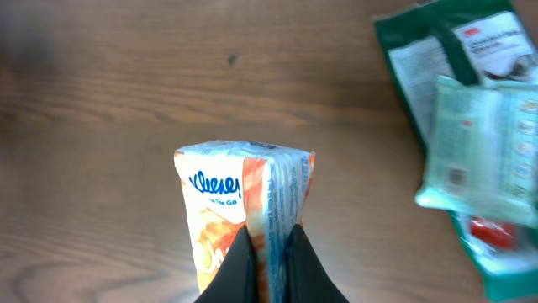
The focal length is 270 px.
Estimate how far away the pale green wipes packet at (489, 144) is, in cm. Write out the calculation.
Real size ≈ 12.4 cm
Edge pixels: (476, 215), (501, 82)
Size in pixels = √((501 − 476)² + (215 − 82)²) = 135 px
Distance = focal length × real size / size in pixels = 270 × 12.4 / 135 = 24.8 cm
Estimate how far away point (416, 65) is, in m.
0.290
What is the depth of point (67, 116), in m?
0.376
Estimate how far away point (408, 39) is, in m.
0.297
